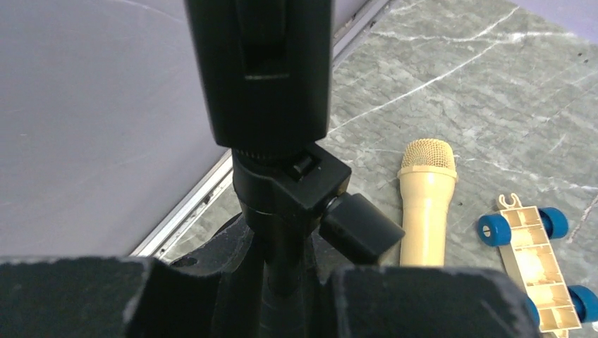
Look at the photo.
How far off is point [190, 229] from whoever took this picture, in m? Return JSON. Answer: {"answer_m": 0.289}
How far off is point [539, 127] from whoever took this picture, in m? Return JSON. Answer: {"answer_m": 0.307}
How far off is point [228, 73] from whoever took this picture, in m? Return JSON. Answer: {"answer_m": 0.064}
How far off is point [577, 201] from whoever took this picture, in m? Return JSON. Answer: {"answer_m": 0.282}
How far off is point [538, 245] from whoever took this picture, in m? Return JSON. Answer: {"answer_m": 0.248}
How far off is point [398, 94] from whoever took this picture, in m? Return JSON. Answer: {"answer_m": 0.326}
